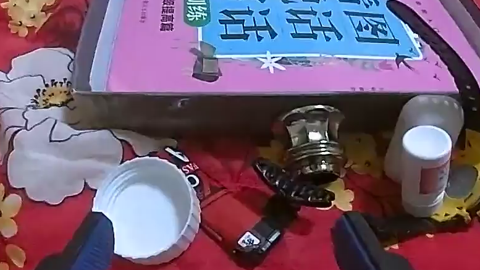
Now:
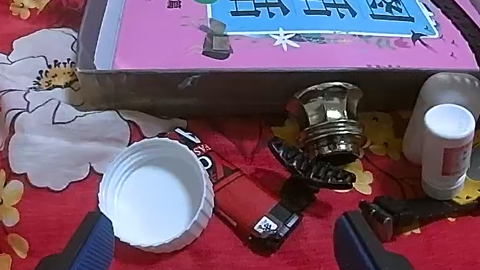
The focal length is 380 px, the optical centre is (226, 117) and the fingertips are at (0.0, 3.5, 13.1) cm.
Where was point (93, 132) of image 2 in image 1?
[88, 150]
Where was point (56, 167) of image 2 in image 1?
[53, 182]
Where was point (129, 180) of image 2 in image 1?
[121, 196]
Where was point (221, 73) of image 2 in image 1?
[209, 96]
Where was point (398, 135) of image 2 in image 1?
[380, 154]
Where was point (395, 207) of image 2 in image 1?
[375, 224]
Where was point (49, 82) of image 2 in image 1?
[46, 100]
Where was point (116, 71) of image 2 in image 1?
[109, 93]
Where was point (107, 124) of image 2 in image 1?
[102, 142]
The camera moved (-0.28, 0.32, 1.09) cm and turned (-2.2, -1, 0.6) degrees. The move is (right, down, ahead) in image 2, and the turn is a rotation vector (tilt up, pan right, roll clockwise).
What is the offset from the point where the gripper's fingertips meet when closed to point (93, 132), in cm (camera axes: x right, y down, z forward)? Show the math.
In image 1: (88, 150)
Lens distortion: small
Without the rotation = (88, 150) rotated by (2.2, 1, -0.6) degrees = (96, 137)
Parallax in y = 137 − 132 = 5 px, too small to triangulate
Estimated depth ≈ 18.3 cm
Right of the camera ≈ -6.7 cm
Down from the camera ≈ 0.8 cm
From the fingertips = (right, down, depth) − fingertips = (-6.7, 0.8, 18.3) − (0.0, 3.5, 13.1) = (-6.7, -2.7, 5.2) cm
Between the fingers? no
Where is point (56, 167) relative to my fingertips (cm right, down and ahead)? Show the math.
In image 1: (53, 182)
Lens distortion: too large to triangulate
Estimated depth ≈ 17.3 cm
Right of the camera ≈ -8.4 cm
Down from the camera ≈ 2.4 cm
From the fingertips = (right, down, depth) − fingertips = (-8.4, 2.4, 17.3) − (0.0, 3.5, 13.1) = (-8.4, -1.1, 4.2) cm
Between the fingers? no
